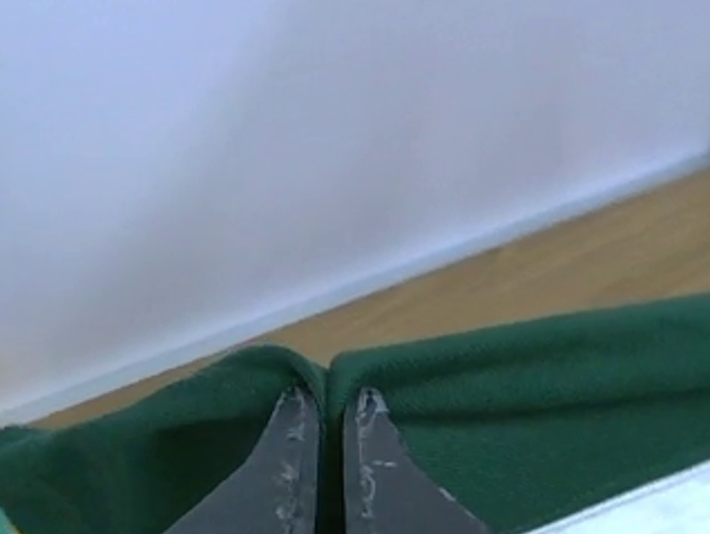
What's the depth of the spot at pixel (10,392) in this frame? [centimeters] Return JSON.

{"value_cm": 69.7}

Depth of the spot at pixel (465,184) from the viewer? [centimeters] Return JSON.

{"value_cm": 81.7}

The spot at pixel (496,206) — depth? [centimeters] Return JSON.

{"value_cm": 85.7}

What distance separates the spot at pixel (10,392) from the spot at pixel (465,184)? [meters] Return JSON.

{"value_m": 0.439}

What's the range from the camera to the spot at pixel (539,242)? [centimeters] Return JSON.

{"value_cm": 85.4}

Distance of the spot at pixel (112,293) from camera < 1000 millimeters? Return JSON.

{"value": true}

